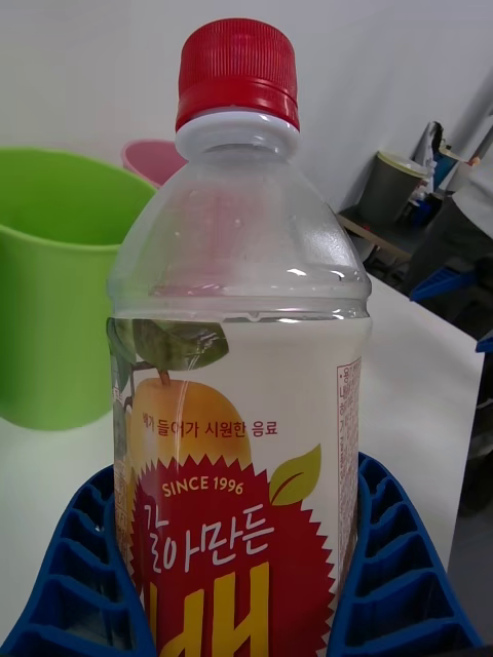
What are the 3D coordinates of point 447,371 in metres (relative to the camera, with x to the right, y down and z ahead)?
(0.344, 0.069, 0.684)

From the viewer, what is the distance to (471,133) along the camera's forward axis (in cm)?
298.8

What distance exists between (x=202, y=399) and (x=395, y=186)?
1680 millimetres

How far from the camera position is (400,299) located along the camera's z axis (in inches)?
34.99

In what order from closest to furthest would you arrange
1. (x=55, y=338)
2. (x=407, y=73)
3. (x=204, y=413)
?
(x=204, y=413), (x=55, y=338), (x=407, y=73)

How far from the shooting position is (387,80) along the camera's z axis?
46.61 inches

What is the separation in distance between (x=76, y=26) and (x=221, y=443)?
0.488 meters

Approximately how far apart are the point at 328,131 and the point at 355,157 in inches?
13.73

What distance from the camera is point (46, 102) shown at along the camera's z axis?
1.377 ft

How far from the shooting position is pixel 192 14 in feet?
1.644

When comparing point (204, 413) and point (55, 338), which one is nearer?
point (204, 413)

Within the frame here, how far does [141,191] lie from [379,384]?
439 mm

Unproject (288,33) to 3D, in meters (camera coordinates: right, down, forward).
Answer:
(0.073, -0.504, 0.676)

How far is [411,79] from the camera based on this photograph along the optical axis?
4.440 feet

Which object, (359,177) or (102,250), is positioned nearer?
(102,250)

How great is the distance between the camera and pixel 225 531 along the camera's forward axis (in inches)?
3.00

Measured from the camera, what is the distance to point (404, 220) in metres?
1.739
